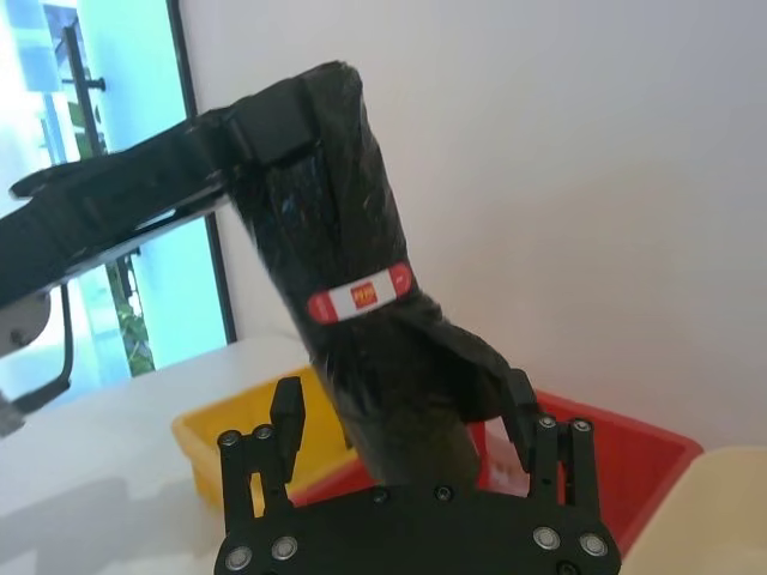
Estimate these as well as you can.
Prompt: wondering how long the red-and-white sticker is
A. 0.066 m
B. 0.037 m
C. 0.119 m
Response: B.

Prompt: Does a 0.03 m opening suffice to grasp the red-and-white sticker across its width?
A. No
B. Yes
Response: B.

